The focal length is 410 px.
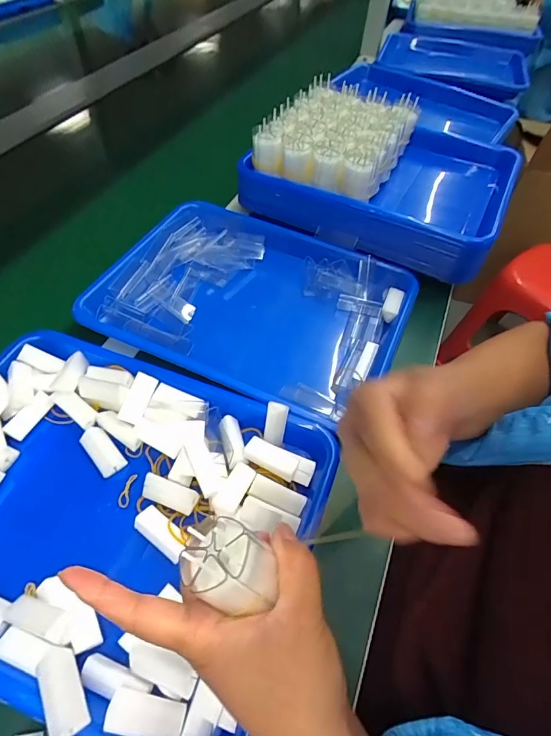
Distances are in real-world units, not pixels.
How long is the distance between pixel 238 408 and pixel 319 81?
1.720 feet

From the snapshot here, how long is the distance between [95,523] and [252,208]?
0.428 m

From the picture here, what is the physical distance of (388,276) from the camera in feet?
1.642

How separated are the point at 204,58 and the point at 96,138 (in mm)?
641

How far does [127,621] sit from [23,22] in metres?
1.591

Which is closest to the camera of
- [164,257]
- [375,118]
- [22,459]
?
[22,459]

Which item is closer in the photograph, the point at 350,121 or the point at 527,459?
the point at 527,459

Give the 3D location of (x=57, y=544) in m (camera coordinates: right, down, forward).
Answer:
(-0.171, 0.139, 0.319)

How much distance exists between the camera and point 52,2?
1141 millimetres

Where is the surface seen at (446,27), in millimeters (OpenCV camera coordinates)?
(461, -917, 1096)

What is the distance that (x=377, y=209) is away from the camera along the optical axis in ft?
1.586

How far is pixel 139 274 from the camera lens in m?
0.484

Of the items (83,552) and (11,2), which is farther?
(11,2)

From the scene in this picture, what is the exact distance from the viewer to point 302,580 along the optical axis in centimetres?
20.3

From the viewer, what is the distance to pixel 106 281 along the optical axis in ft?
1.526

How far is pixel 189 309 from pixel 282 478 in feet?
0.727

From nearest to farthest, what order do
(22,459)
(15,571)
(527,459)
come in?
(527,459), (15,571), (22,459)

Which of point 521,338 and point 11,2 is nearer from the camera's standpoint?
point 521,338

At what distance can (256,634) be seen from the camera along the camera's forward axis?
0.190 meters

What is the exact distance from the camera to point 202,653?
0.191 metres

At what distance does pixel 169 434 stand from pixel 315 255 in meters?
0.304

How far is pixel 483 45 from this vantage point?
111.0 centimetres

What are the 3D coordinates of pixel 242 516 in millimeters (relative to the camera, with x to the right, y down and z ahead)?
(-26, 114, 313)
